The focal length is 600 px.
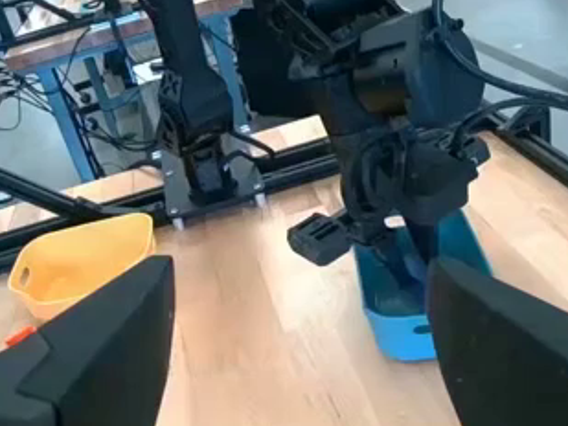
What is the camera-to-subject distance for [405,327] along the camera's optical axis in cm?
46.6

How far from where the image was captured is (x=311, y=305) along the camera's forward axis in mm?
573

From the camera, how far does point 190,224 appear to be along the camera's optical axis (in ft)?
2.403

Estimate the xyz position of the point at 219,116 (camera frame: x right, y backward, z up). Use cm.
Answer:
(-7.8, -70.2, 11.5)

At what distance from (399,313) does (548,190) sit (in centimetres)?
24.8

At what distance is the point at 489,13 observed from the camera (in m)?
3.655

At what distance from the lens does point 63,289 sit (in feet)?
2.165

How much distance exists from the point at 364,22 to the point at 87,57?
66.26 inches

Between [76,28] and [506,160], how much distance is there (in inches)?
61.91

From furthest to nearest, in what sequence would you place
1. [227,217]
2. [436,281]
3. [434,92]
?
[227,217]
[434,92]
[436,281]

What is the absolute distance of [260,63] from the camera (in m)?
2.659

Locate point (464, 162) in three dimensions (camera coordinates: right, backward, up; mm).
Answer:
(134, -454, 38)

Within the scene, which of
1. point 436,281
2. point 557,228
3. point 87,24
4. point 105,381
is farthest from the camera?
point 87,24

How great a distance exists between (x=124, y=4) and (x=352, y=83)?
165.5cm

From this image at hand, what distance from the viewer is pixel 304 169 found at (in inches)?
29.99

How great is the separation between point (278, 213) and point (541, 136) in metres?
0.337

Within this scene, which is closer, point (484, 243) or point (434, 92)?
point (434, 92)

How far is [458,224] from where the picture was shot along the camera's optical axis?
56.4cm

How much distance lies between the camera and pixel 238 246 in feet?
2.219

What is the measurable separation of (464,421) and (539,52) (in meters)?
3.298

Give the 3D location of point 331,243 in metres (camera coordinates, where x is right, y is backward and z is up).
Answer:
(0.036, -0.471, -0.023)

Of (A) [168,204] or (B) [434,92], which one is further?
(A) [168,204]

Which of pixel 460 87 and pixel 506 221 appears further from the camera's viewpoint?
pixel 506 221
